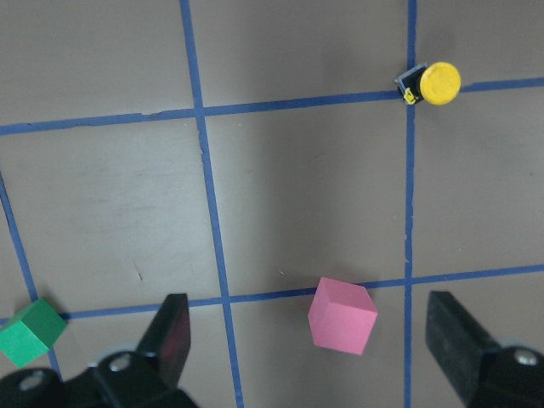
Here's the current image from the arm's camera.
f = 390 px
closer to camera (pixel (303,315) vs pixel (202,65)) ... Pixel (202,65).
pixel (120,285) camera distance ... 19.8 in.
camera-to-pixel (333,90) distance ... 17.6 in.
